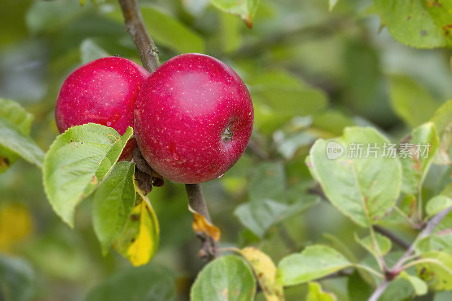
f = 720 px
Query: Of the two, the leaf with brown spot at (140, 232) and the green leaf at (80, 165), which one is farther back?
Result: The leaf with brown spot
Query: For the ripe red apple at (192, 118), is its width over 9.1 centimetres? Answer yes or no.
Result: No
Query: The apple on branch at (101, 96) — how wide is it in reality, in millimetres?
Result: Roughly 61 millimetres
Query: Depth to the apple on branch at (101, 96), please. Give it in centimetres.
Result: Roughly 41.2 centimetres
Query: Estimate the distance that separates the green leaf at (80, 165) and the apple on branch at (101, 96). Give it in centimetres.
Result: Roughly 5.4 centimetres
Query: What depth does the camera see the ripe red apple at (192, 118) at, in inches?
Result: Roughly 15.5 inches
